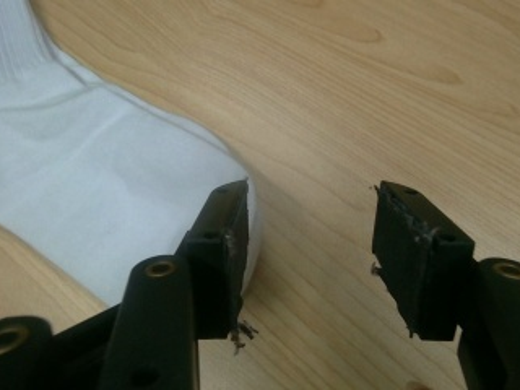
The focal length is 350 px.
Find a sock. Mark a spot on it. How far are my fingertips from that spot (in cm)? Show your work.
Where the fingertips would meet: pixel (305, 215), depth ~ 11.2 cm
Sock: pixel (80, 166), depth ~ 17.6 cm
Ahead = object depth - fingertip depth = 17.6 - 11.2 = 6.4 cm
Right of the fingertips ~ -10.7 cm
Down from the fingertips ~ -2.1 cm
Straight-line distance = sqrt(ahead**2 + right**2 + down**2) = sqrt(6.4**2 + (-10.7)**2 + (-2.1)**2) = 12.6 cm
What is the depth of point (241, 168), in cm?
17.6
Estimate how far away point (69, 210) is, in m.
0.171
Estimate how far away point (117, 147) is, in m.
0.178
